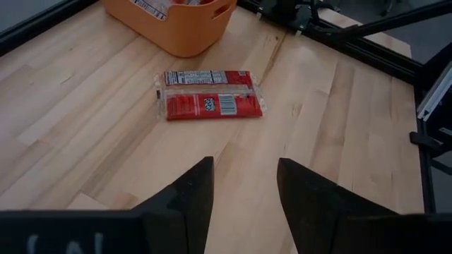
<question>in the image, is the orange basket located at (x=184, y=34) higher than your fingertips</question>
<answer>Yes.</answer>
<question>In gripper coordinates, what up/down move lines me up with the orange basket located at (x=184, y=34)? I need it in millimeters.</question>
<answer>75 millimeters up.</answer>
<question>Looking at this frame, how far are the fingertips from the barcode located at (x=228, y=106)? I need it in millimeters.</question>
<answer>Around 282 millimeters.</answer>
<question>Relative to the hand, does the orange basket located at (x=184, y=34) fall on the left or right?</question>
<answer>Left.</answer>
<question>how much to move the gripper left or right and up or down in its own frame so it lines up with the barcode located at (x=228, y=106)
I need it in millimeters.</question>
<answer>9 millimeters left and 41 millimeters down.</answer>
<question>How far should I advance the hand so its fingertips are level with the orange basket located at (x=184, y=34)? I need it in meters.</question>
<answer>Around 0.320 meters.</answer>
